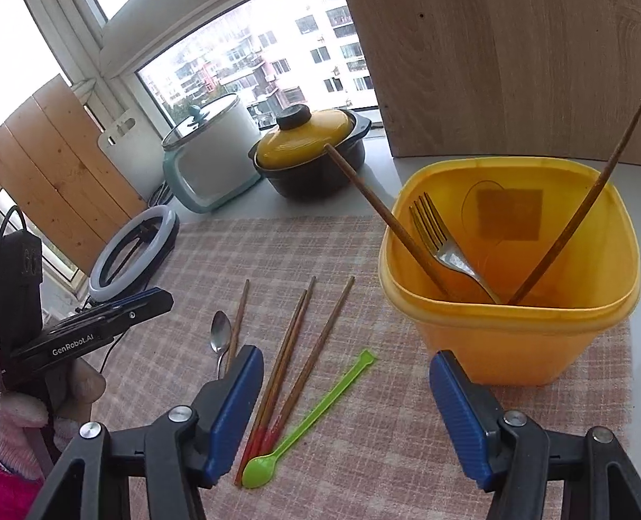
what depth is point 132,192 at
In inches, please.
about 27.8 in
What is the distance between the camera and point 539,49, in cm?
about 25.9 cm
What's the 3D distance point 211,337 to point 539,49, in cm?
about 53.3 cm
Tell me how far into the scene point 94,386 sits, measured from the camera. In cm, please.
about 19.5 cm
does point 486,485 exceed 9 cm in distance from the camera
nope
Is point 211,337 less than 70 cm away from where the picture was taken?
yep
